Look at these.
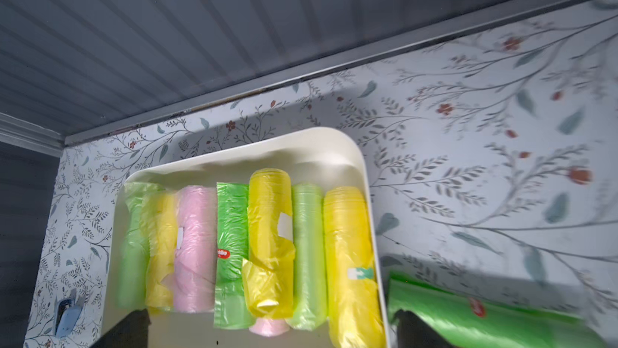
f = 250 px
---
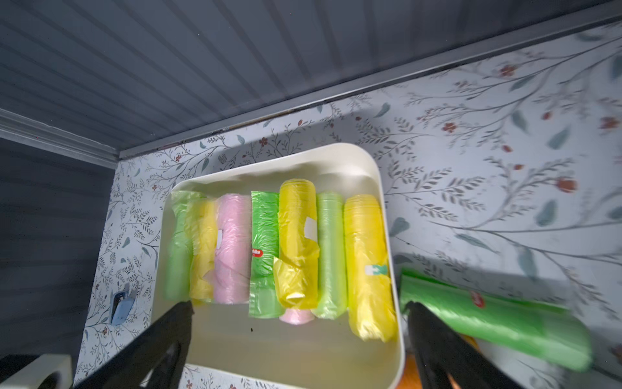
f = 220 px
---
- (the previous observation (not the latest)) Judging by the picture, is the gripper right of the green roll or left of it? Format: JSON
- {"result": "left"}
